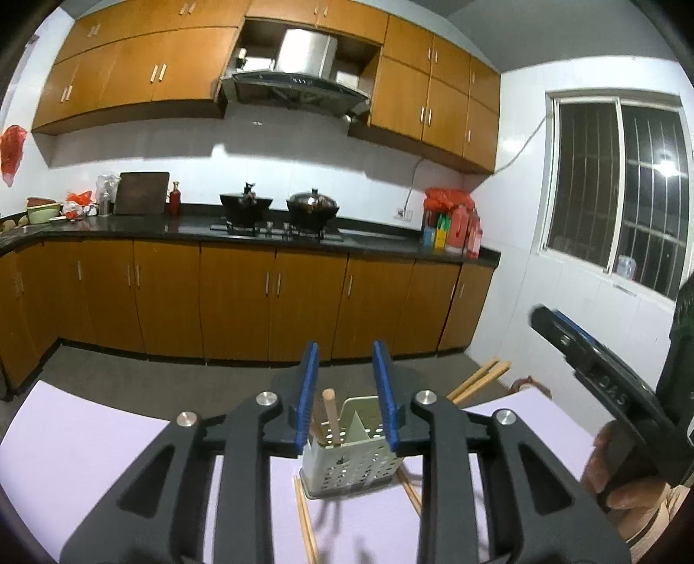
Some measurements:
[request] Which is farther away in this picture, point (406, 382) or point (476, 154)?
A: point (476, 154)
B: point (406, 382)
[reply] A
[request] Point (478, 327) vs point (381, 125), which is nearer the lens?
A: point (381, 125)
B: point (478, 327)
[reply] A
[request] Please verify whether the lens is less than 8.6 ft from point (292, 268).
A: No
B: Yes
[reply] B
